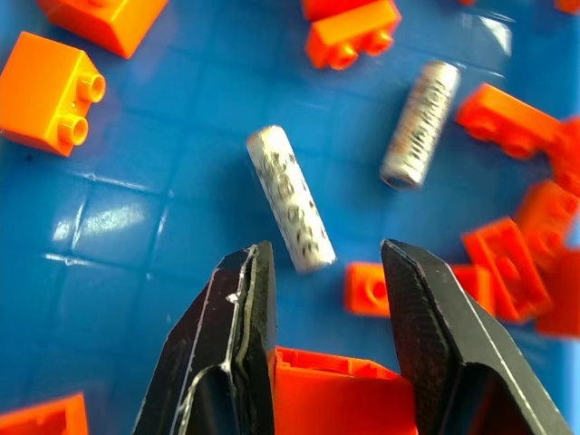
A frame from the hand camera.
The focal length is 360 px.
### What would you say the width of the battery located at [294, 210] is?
1.3 cm

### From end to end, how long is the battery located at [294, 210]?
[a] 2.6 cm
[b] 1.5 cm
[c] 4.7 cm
[c] 4.7 cm

